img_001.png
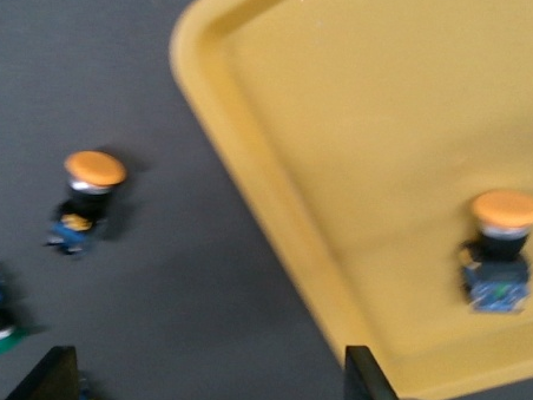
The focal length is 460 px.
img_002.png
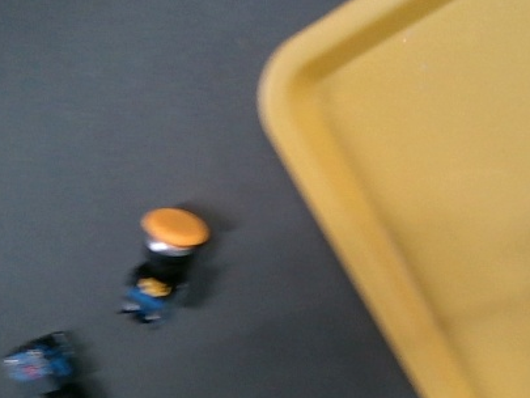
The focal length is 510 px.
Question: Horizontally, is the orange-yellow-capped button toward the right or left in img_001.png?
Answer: left

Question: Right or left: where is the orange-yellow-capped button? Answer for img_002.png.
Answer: left

